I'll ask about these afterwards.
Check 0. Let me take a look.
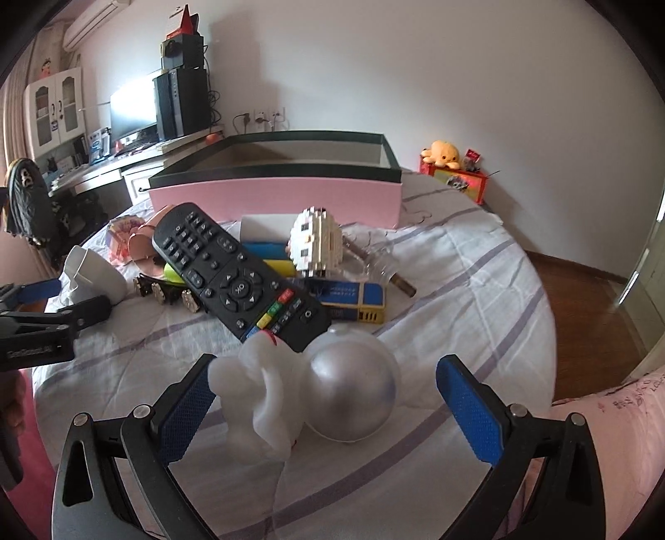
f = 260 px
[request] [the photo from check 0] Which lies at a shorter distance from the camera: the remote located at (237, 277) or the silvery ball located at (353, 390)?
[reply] the silvery ball
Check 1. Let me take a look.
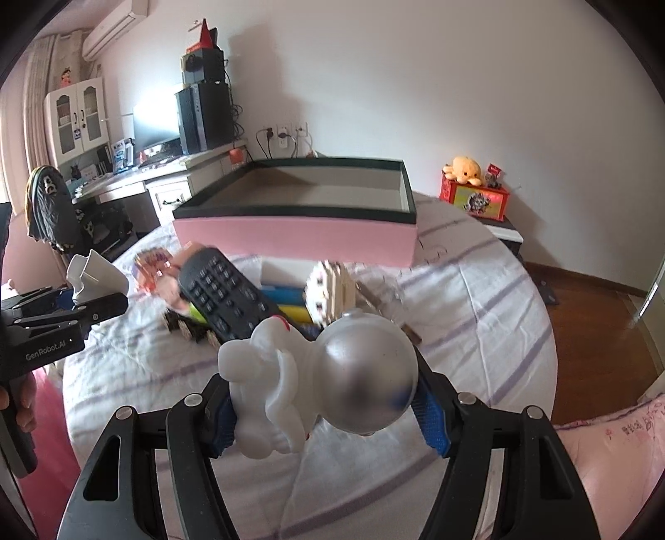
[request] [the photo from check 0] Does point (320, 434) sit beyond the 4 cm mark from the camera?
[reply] yes
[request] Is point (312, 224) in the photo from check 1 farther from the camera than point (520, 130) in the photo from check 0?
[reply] no
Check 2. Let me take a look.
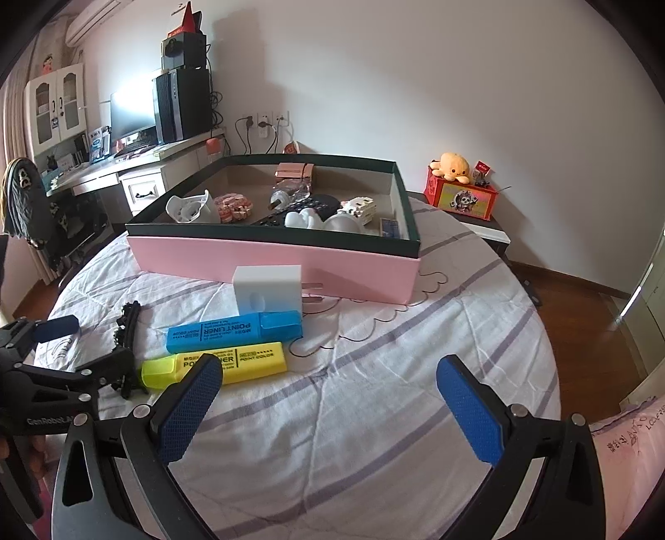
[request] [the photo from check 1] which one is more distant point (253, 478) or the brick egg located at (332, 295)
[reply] the brick egg located at (332, 295)
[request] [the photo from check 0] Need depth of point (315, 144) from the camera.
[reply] 39.0 cm
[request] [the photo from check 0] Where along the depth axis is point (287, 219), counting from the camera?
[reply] 18.0 cm
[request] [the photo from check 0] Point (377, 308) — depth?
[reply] 14.0 cm
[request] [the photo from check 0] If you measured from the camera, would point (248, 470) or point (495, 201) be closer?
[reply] point (248, 470)
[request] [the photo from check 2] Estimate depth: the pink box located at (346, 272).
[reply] 19.0 cm
